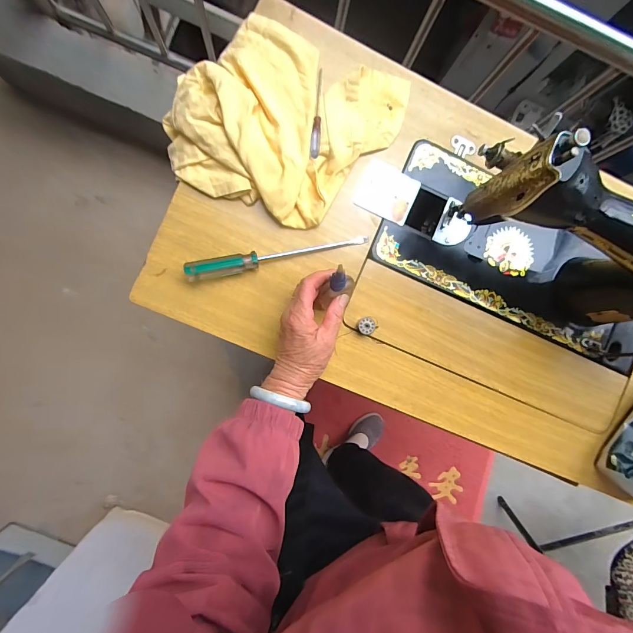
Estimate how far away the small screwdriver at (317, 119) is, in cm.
43.2
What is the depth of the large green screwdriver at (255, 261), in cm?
43.5
